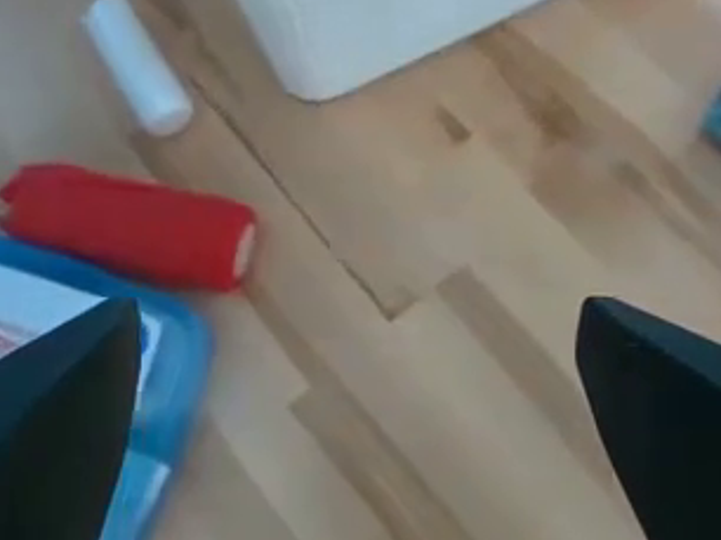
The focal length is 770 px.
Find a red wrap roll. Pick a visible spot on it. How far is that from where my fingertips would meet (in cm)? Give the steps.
Where the fingertips would meet: at (383, 341), depth: about 10.9 cm
Red wrap roll: at (161, 234), depth: about 33.3 cm
Forward = object depth - fingertip depth = 33.3 - 10.9 = 22.4 cm
Right of the fingertips: about -7.4 cm
Down from the fingertips: about -0.8 cm
Straight-line distance = sqrt(forward^2 + right^2 + down^2) = sqrt(22.4^2 + (-7.4)^2 + (-0.8)^2) = 23.6 cm
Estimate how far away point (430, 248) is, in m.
0.35
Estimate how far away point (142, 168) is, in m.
0.38
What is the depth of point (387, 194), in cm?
35.8
